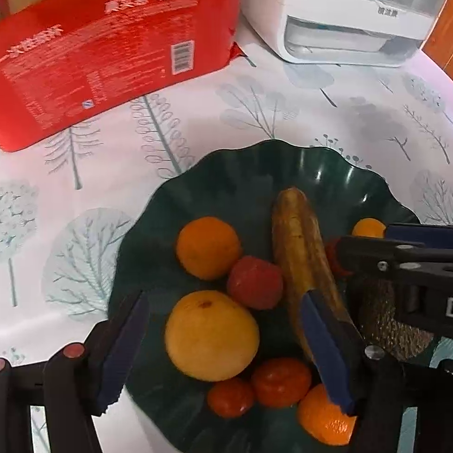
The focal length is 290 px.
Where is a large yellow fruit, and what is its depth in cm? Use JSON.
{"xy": [211, 335], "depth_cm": 13.6}
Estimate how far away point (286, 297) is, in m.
0.16
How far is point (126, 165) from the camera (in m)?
0.23
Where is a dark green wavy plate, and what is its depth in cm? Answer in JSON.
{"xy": [260, 168], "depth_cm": 21.2}
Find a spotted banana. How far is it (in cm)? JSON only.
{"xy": [299, 252], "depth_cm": 16.5}
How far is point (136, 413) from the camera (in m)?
0.16
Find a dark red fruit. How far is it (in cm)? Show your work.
Position in the image: (254, 283)
Edge pixels: (228, 275), (282, 293)
Span in the image = √((282 − 228)² + (293 − 275)²) = 57 px
Real span ≈ 3.3 cm
Distance from the camera = focal length × real span ÷ span in the image = 290 × 3.3 ÷ 57 = 16.8 cm
